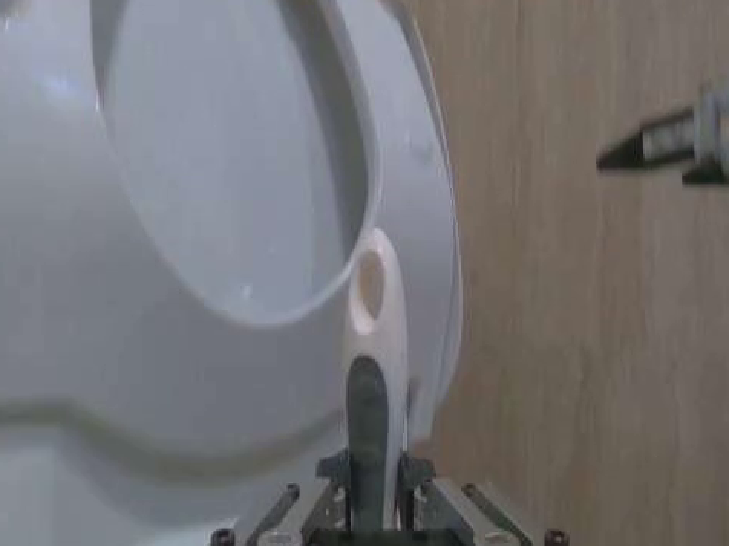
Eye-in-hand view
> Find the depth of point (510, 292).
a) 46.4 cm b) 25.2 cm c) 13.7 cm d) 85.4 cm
d
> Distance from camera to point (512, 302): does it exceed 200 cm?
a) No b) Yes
a
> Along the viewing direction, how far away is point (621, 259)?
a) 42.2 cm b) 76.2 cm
b
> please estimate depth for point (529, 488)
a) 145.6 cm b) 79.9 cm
b
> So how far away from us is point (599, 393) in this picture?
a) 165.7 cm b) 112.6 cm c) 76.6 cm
c
